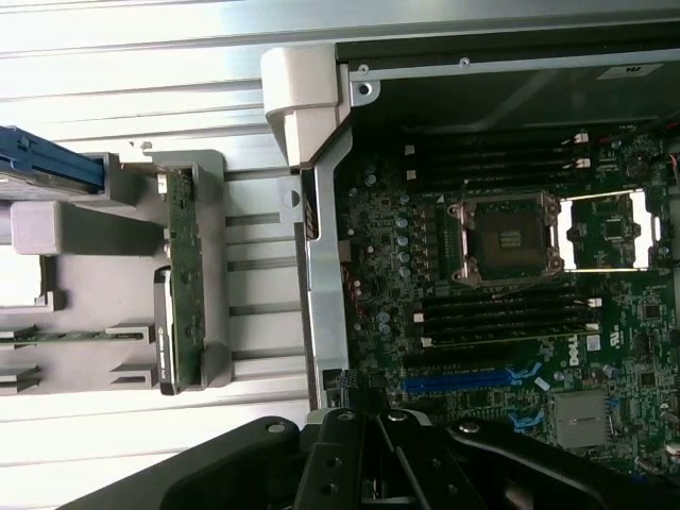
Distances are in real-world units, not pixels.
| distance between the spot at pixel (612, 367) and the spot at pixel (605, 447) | 7 centimetres |
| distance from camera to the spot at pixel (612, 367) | 36 centimetres |
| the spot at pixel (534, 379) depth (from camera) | 36 centimetres |
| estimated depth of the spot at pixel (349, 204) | 35 centimetres |
